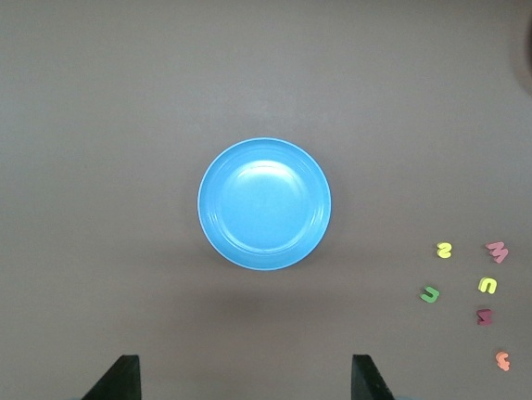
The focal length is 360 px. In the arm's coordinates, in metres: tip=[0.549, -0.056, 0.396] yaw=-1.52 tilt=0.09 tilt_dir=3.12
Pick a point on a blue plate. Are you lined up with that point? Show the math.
Blue plate: pixel (263, 204)
Going straight down, the gripper lands at: (264, 222)
Error right in the picture ≈ -0.001 m
Error up in the picture ≈ 0.028 m
Picture right, in the arm's axes = (cos(yaw), sin(yaw)) = (cos(-1.52), sin(-1.52)) = (0.051, -0.999)
Picture up, in the arm's axes = (-sin(yaw), cos(yaw)) = (0.999, 0.051)
Move = error right · picture right + error up · picture up = -0.001 · (0.051, -0.999) + 0.028 · (0.999, 0.051) = (0.028, 0.002) m
Target = tip + move = (0.549, -0.056) + (0.028, 0.002) = (0.577, -0.054) m
Length of the move = √(0.028² + 0.002²) = 0.028 m
Lined up (within 0.02 m)? 0.028 ≥ 0.02, so no
